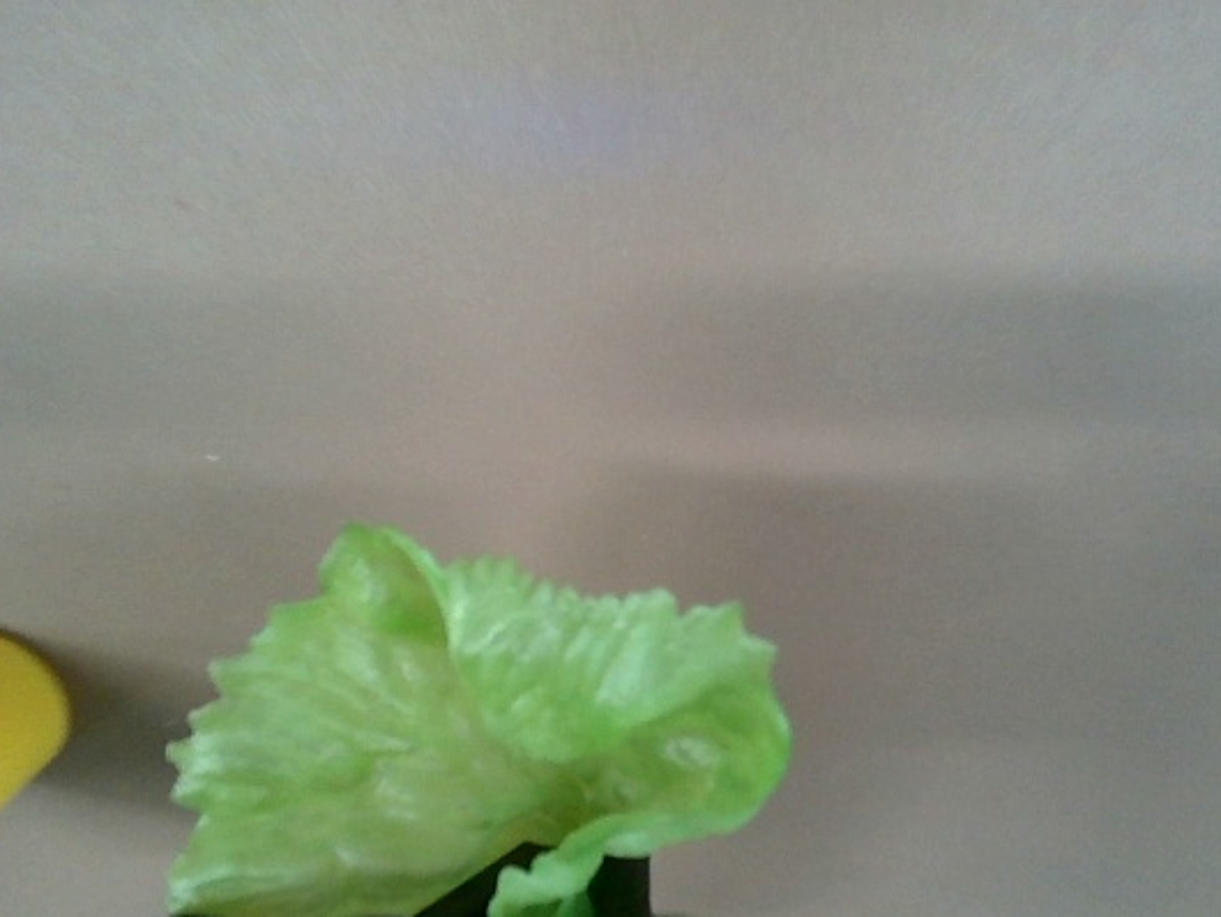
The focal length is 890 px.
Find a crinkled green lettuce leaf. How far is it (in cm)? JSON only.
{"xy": [418, 720], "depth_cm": 14.6}
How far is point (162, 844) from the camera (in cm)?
25.0
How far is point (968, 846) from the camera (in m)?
0.26
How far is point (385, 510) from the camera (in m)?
0.21
